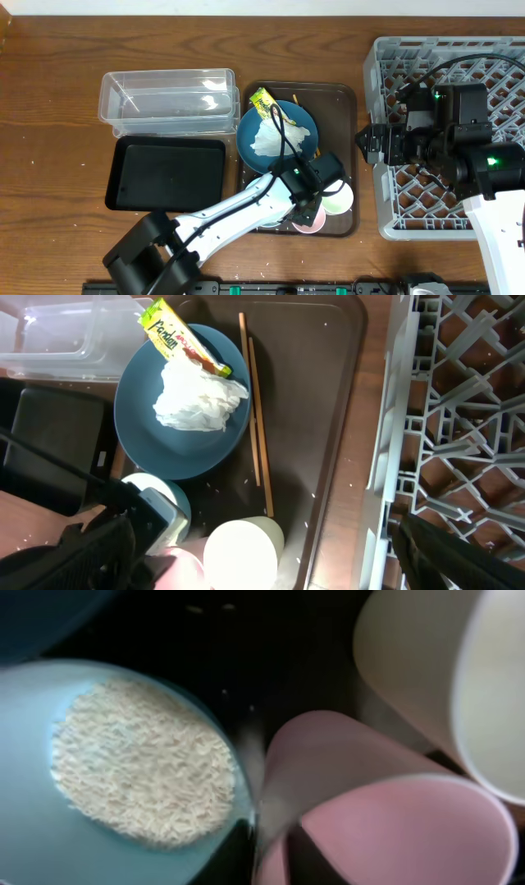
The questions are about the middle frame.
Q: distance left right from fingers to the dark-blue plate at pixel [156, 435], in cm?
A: left by 15.3 cm
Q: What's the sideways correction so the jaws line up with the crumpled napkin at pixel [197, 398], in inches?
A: left by 3.4 in
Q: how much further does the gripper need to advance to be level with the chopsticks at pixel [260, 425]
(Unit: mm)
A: about 252 mm
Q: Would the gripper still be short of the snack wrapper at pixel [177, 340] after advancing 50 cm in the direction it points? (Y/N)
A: N
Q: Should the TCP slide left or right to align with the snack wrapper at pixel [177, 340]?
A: left
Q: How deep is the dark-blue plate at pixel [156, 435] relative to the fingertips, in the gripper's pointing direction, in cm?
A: about 28.3 cm
